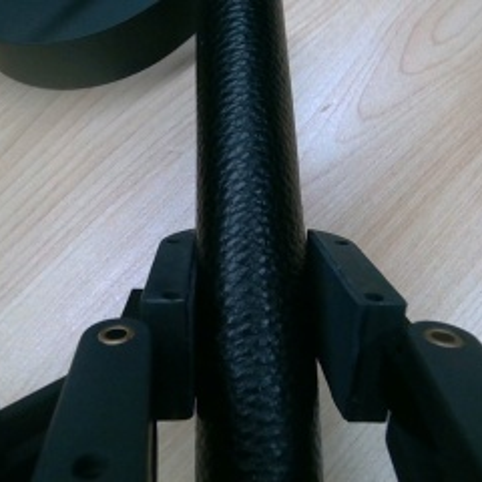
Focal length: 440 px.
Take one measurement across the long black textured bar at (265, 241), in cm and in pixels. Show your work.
Physical size: about 2.3 cm
Opposite edges: (197, 241), (304, 241)
Size in pixels = 304 - 197 = 107 px
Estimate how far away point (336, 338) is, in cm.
8.3
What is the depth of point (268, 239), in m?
0.09
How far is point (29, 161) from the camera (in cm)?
21.0
